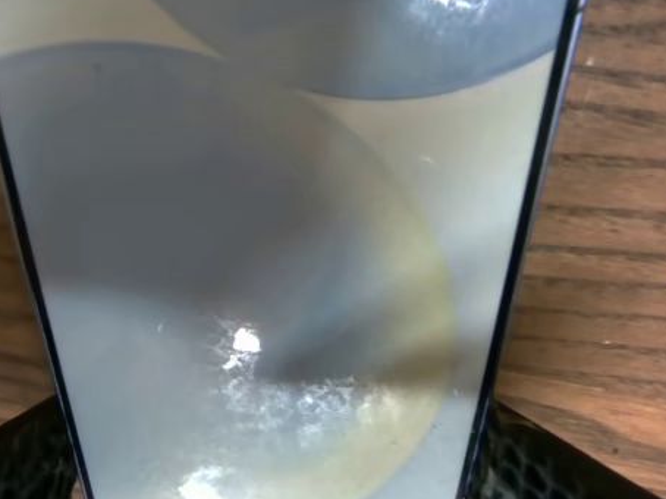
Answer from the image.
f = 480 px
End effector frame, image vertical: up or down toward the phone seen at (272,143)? up
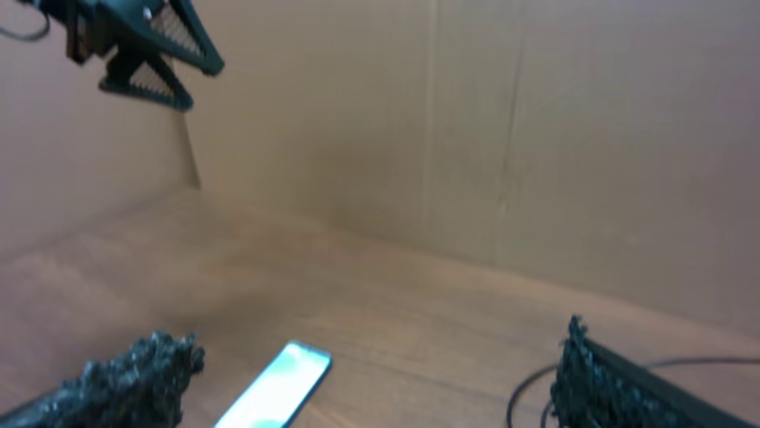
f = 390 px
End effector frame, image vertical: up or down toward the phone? down
